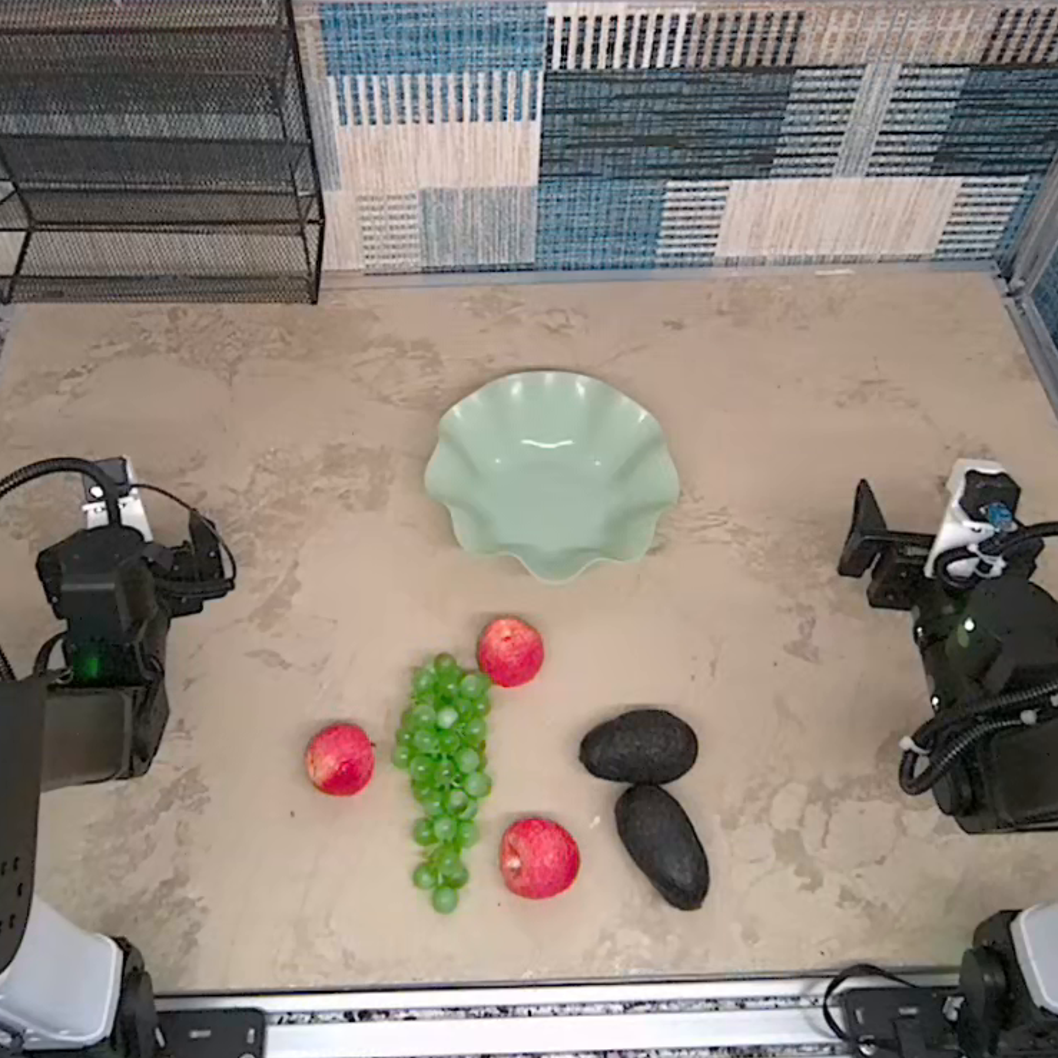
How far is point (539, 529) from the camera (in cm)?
101.9
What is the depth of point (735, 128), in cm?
113.8
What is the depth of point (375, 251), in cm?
124.4
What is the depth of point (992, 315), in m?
1.203
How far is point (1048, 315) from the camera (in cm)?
123.4
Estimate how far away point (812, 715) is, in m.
0.905
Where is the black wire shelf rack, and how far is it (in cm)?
(96, 142), 112.9 cm
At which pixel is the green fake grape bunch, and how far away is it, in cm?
(444, 740), 85.1 cm
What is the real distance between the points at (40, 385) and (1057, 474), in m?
1.035
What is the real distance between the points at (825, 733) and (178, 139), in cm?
84.1
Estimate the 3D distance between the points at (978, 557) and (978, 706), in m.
0.109
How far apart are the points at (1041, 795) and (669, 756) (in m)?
0.270
